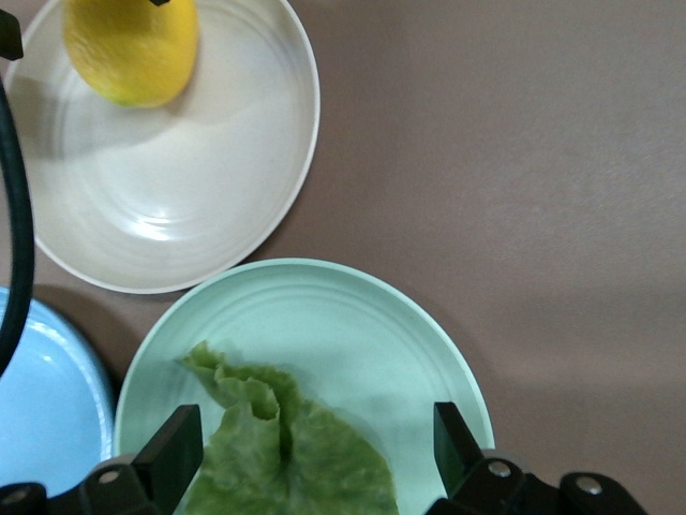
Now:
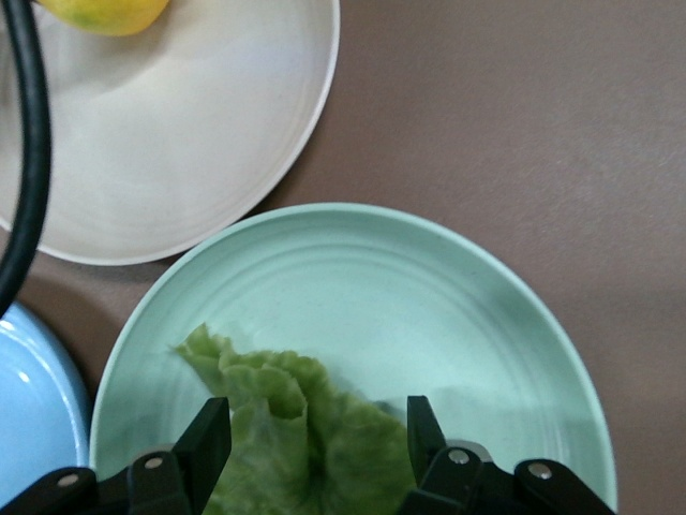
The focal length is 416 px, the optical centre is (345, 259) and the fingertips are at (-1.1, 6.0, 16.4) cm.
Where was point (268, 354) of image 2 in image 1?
[253, 367]
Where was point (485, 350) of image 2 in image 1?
[416, 370]
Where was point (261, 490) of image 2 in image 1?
[243, 470]
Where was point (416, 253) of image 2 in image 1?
[371, 298]
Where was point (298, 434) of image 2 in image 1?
[272, 431]
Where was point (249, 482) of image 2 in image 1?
[235, 462]
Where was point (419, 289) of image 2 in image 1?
[372, 324]
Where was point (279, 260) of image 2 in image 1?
[265, 293]
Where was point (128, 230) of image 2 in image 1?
[146, 260]
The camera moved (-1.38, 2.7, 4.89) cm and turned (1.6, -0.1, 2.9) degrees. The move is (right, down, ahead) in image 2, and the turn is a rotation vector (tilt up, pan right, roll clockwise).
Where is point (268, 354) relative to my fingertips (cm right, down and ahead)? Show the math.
In image 1: (253, 367)
Lens distortion: small
Without the rotation = (253, 367) rotated by (-1.6, 0.1, -2.9) degrees = (259, 384)
Parallax in y = 384 − 354 = 30 px
Pixels from centre = 384 − 259 = 125 px
Depth = (focal length × move down − pixels from centre × move ahead) / parallax = (416 × 2.7 − 125 × 4.89) / 30 = (1123.2 − 611.25) / 30 = 511.95 / 30 = 17.1 cm
Right of the camera = (x − centre x) × depth / focal length = (268 − 345) × 17.1 / 416 = -3.2 cm
Down from the camera = (y − centre y) × depth / focal length = (354 − 259) × 17.1 / 416 = 3.9 cm
Offset = (right, down, depth) − fingertips = (-3.2, 3.9, 17.1) − (-1.1, 6.0, 16.4) = (-2.1, -2.1, 0.7) cm
Would the fingertips close on that exact spot? no
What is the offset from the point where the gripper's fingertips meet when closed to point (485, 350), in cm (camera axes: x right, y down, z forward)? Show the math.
In image 1: (416, 370)
Lens distortion: small
Without the rotation = (416, 370) rotated by (-1.6, 0.1, -2.9) degrees = (423, 379)
Parallax in x = 423 − 485 = -62 px
Pixels from centre = 423 − 345 = 78 px
Depth = (focal length × move right − pixels from centre × move ahead) / parallax = (416 × (-1.38) − 78 × 4.89) / (-62) = (-574.08 − 381.42) / (-62) = -955.5 / (-62) = 15.4 cm
Right of the camera = (x − centre x) × depth / focal length = (485 − 345) × 15.4 / 416 = 5.2 cm
Down from the camera = (y − centre y) × depth / focal length = (350 − 259) × 15.4 / 416 = 3.4 cm
Offset = (right, down, depth) − fingertips = (5.2, 3.4, 15.4) − (-1.1, 6.0, 16.4) = (6.3, -2.6, -1.0) cm
Would the fingertips close on that exact spot? no
